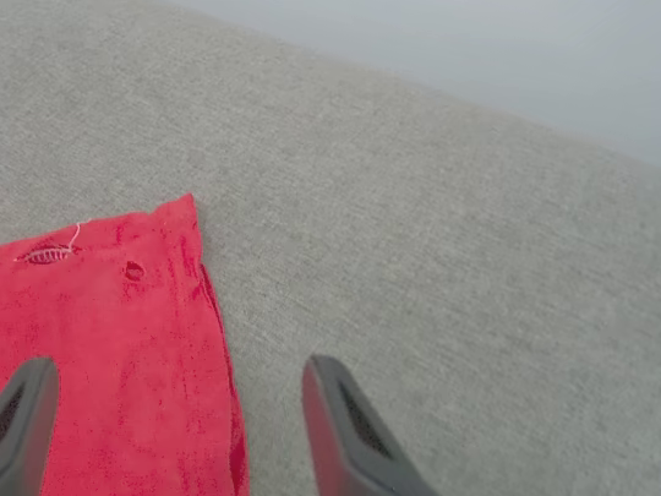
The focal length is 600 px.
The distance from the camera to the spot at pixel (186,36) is 365 mm.
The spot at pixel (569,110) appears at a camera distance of 492 mm.
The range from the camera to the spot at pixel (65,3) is 379 mm.
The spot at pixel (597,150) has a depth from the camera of 345 mm.
